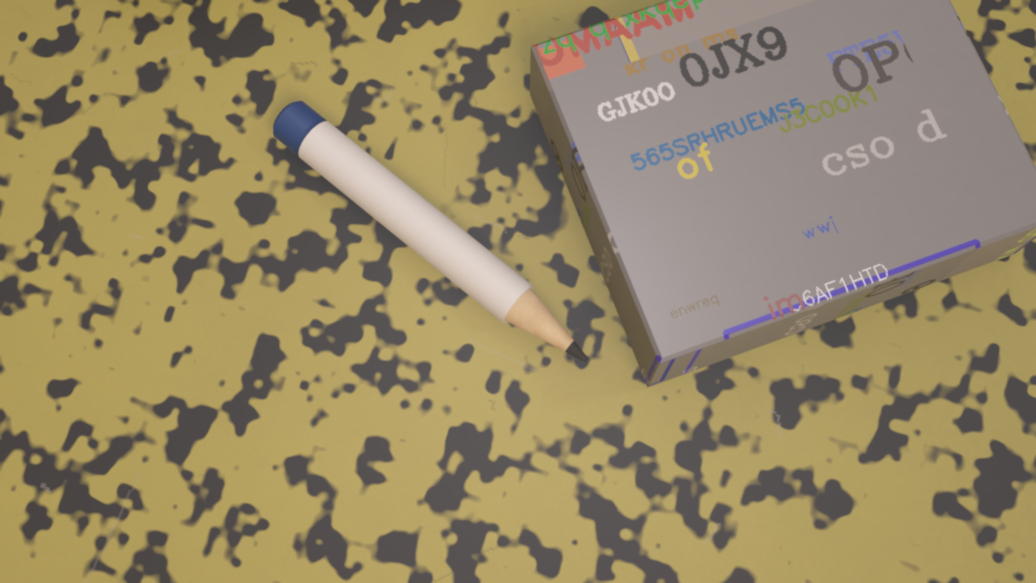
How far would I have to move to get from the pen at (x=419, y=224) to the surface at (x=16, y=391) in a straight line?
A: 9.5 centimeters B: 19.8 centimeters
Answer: A
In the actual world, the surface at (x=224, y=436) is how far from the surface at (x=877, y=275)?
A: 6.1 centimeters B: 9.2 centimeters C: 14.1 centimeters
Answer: C
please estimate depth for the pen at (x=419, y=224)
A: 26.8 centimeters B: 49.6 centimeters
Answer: A
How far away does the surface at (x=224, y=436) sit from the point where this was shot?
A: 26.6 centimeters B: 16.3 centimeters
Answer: A
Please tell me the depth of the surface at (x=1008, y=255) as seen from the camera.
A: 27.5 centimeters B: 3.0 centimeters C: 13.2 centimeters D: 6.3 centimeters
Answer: A
